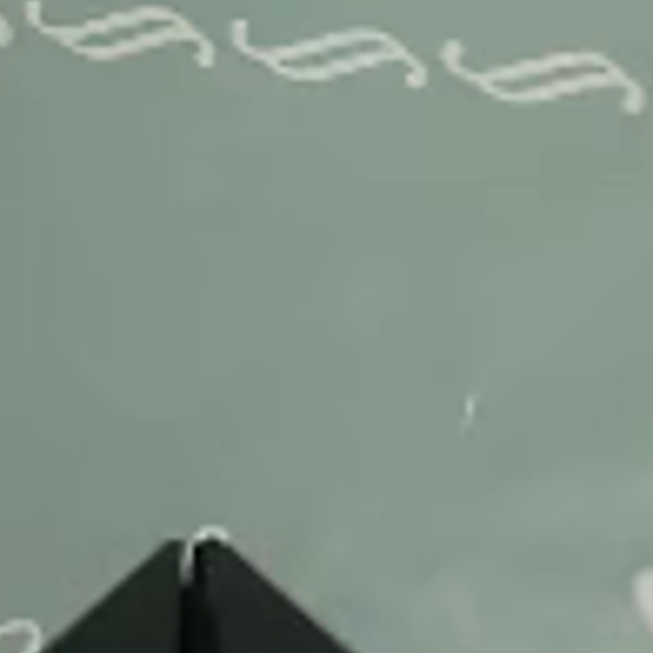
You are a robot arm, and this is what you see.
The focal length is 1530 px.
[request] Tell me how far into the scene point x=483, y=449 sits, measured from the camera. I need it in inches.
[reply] 11.5 in
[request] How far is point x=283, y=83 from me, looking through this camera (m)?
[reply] 0.274 m
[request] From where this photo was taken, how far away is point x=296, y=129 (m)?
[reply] 0.276 m
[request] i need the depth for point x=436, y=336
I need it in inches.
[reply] 11.3 in
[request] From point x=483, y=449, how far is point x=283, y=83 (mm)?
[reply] 79 mm
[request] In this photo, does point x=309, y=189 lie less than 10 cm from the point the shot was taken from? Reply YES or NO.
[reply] NO
